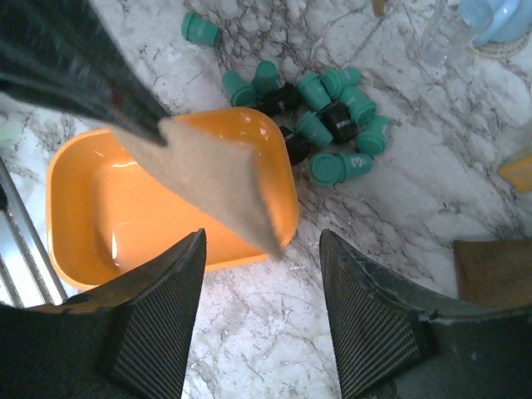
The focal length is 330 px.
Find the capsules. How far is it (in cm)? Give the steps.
Position in the image: (340, 123)
Edges: (328, 105), (351, 139)
Apparent size = sqrt((351 - 328)**2 + (139 - 105)**2) = 41 px
Real size ~ 4.9 cm
Distance = focal length * real size / apparent size = 330 * 4.9 / 41 = 39.4 cm
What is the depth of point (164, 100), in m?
0.42
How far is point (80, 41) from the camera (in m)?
0.12
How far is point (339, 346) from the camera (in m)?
0.11
